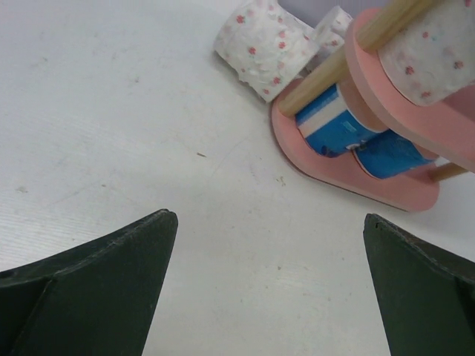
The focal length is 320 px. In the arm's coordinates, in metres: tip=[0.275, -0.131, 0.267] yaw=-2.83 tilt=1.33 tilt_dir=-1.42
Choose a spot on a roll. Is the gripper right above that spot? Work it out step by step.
Roll: at (472, 35)
Where the gripper would land: (147, 272)
Offset right in the image: about 0.190 m
Offset up in the image: about 0.195 m
Image right, in the arm's axes = (cos(yaw), sin(yaw)) = (cos(-2.83), sin(-2.83)) = (-0.952, -0.307)
Image up, in the arm's axes = (-sin(yaw), cos(yaw)) = (0.307, -0.952)
Move = offset right * image right + offset up * image up = 0.190 * (-0.952, -0.307) + 0.195 * (0.307, -0.952) = (-0.121, -0.244) m
Goal = tip + move = (0.275, -0.131) + (-0.121, -0.244) = (0.154, -0.375) m
Distance to move = sqrt((-0.121)^2 + (-0.244)^2) = 0.272 m
Lined up (within 0.02 m)? 0.272 >= 0.02, so no
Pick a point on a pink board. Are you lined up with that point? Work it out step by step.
Pink board: at (463, 127)
Where the gripper would land: (147, 272)
Offset right in the image: about 0.333 m
Offset up in the image: about 0.193 m
Image right, in the arm's axes = (cos(yaw), sin(yaw)) = (cos(-2.83), sin(-2.83)) = (-0.952, -0.307)
Image up, in the arm's axes = (-sin(yaw), cos(yaw)) = (0.307, -0.952)
Move = offset right * image right + offset up * image up = 0.333 * (-0.952, -0.307) + 0.193 * (0.307, -0.952) = (-0.258, -0.286) m
Goal = tip + move = (0.275, -0.131) + (-0.258, -0.286) = (0.017, -0.417) m
Distance to move = sqrt((-0.258)^2 + (-0.286)^2) = 0.385 m
Lined up (within 0.02 m)? 0.385 >= 0.02, so no
